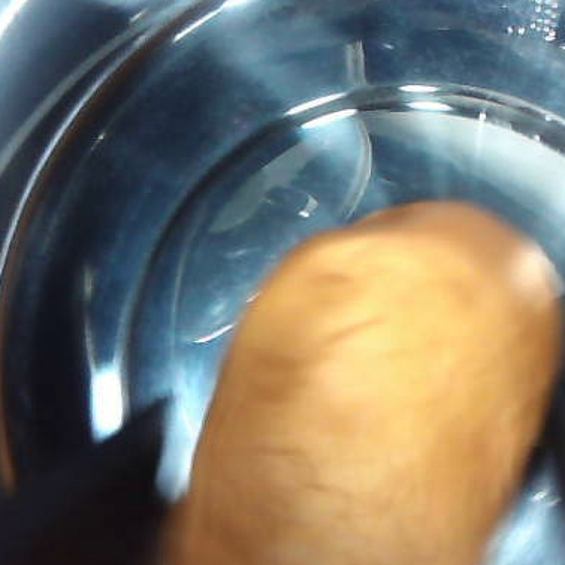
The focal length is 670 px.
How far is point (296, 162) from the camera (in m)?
0.16
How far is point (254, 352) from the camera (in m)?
0.10
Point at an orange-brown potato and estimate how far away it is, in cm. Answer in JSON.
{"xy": [380, 401], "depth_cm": 9.0}
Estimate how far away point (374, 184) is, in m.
0.16
